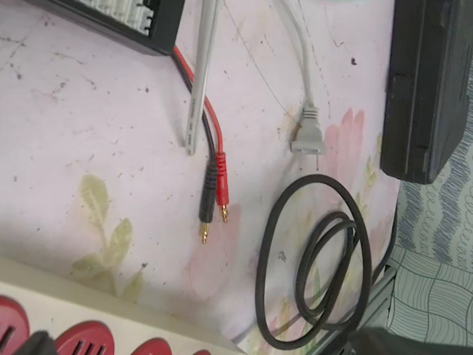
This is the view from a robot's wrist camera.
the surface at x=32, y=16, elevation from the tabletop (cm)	0
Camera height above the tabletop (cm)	15
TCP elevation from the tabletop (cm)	10
